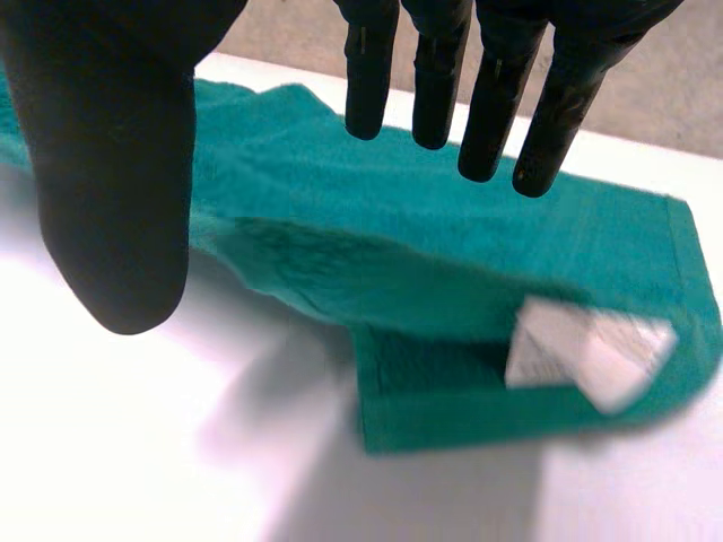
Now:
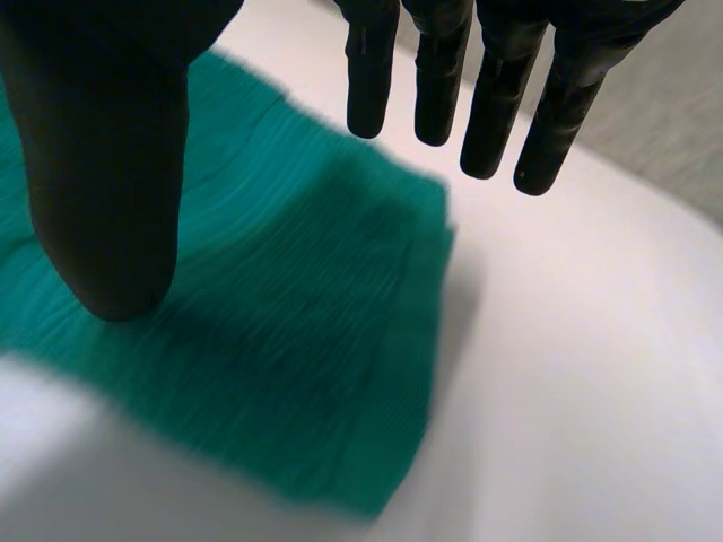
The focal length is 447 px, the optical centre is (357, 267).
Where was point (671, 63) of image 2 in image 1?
out of view
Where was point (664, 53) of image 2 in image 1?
out of view
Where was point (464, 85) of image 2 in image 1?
[609, 137]
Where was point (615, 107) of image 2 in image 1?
out of view
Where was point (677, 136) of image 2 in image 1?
out of view
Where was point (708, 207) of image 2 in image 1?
out of view
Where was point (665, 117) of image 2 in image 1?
out of view
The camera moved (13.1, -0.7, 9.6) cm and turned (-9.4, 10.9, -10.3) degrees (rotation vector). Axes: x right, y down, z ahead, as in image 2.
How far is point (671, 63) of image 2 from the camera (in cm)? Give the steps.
In image 1: out of view, so can't triangulate
Depth ≈ 45.2 cm
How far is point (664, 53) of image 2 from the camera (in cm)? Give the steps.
In image 1: out of view, so can't triangulate
Depth ≈ 45.0 cm
